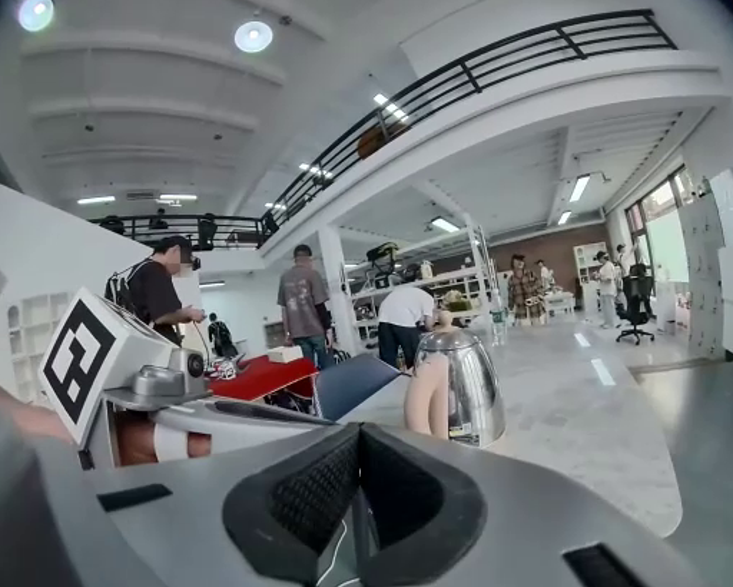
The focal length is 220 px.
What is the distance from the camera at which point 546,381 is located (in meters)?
0.443

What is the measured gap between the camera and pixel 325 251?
131.54 inches

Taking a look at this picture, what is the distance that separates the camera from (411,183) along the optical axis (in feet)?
8.184

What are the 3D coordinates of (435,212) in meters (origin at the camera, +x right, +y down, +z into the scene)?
(1.331, -1.569, 4.003)

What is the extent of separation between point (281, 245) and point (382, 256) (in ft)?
7.956

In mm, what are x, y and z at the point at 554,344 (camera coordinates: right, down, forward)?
(780, 191, 719)

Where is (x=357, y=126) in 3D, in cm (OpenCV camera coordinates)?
(-12.0, -247.3, 282.1)

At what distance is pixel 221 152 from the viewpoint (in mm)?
4323

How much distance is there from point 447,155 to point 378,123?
1.283 m

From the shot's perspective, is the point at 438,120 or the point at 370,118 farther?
the point at 370,118

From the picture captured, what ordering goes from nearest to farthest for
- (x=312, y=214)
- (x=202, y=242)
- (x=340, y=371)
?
(x=340, y=371) → (x=312, y=214) → (x=202, y=242)

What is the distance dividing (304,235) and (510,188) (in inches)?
144.11

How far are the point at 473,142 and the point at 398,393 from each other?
235.8cm

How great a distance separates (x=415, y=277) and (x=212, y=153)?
5.742m

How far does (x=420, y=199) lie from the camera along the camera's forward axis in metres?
3.483

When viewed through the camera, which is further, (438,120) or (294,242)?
(294,242)

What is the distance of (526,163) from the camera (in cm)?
251.1

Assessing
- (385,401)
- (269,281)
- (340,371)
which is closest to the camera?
(385,401)

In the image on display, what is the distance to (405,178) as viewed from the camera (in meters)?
2.349

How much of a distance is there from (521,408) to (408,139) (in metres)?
2.624

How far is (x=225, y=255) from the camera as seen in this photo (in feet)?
14.558

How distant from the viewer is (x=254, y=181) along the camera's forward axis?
5180 millimetres

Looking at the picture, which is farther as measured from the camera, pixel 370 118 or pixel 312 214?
pixel 312 214
